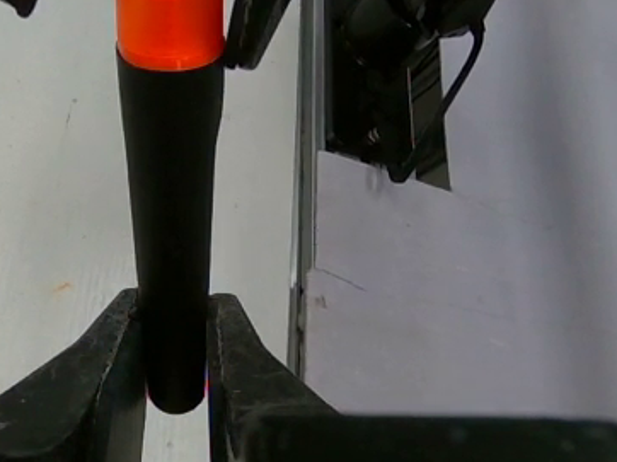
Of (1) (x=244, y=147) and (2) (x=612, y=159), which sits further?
(2) (x=612, y=159)

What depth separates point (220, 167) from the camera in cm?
43.6

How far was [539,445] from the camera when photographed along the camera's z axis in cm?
3.5

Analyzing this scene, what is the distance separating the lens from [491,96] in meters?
0.604

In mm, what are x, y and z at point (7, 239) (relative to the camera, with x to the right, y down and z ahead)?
(-165, 5, 349)

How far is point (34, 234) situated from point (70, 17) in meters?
0.154

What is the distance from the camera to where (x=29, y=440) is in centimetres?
6.5

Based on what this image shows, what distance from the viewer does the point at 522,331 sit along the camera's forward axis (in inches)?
20.46

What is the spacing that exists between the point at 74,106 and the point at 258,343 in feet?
1.091

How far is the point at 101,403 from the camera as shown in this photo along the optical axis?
82mm

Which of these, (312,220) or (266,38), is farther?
(312,220)

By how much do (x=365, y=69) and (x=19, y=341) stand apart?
1.070ft

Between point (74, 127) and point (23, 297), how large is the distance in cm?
11.2

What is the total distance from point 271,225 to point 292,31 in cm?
16.7

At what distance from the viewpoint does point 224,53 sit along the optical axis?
3.95 inches

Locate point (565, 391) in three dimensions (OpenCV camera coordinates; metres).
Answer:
(0.184, 0.117, 0.519)

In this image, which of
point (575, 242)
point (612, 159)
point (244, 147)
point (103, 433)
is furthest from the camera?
point (612, 159)

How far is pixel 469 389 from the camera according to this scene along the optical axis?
1.554 feet

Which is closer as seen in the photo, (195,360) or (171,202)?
(171,202)

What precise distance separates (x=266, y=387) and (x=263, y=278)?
0.333 metres

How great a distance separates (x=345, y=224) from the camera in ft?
1.539

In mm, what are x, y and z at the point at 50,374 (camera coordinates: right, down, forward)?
(-37, 20, 91)

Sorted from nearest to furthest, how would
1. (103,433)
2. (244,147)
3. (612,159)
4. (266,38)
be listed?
(103,433)
(266,38)
(244,147)
(612,159)
